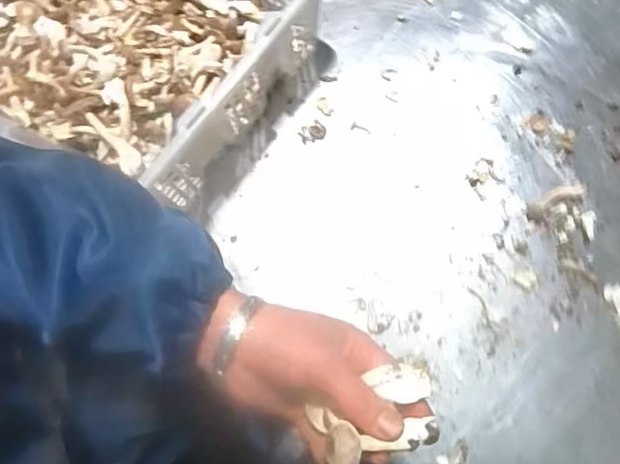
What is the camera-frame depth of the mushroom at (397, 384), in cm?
34.0
